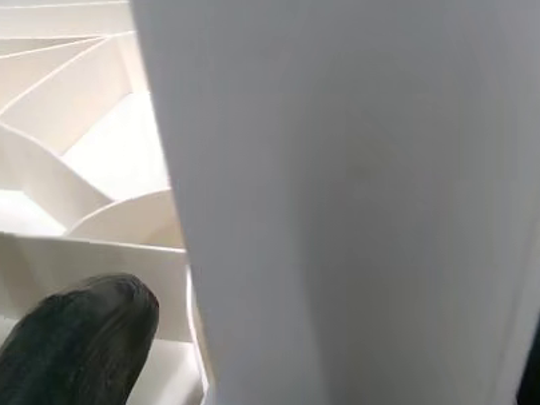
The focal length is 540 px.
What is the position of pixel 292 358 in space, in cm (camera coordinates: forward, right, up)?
(5.6, 0.2, -1.6)

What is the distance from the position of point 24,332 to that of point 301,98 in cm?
4.5

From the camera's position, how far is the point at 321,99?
0.144 ft

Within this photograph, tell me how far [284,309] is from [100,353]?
3.1 cm

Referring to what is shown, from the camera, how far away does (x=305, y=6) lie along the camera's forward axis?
4.0 cm

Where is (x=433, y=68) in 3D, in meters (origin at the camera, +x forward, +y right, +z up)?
(0.043, 0.013, 0.010)

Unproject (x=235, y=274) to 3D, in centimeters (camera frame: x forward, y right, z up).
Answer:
(5.6, -0.4, -0.7)

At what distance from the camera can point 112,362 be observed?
0.242ft

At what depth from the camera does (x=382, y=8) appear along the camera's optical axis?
41 mm

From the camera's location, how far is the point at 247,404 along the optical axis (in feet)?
0.213

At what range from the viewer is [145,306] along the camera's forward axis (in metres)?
0.083

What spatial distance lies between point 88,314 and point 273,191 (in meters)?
0.037

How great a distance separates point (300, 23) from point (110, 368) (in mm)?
54

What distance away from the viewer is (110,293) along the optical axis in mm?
80

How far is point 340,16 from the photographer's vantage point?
0.133 feet

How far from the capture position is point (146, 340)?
8.3cm

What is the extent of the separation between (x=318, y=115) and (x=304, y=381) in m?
0.028

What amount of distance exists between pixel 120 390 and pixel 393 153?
55mm
